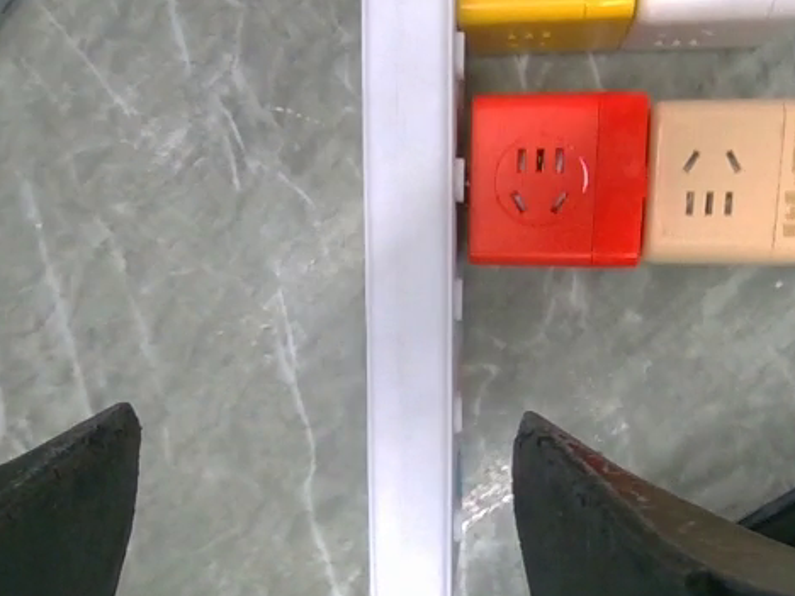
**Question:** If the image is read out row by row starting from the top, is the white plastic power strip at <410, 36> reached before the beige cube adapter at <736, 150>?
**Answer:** Yes.

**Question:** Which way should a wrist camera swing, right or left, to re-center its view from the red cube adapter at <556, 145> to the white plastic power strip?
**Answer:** Left.

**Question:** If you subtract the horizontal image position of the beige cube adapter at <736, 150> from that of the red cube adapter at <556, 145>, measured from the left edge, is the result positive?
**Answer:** No.

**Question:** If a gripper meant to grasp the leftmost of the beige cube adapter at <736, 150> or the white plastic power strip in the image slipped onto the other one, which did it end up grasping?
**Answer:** The beige cube adapter.

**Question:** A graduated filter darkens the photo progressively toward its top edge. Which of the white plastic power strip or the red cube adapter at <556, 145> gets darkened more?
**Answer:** The white plastic power strip.

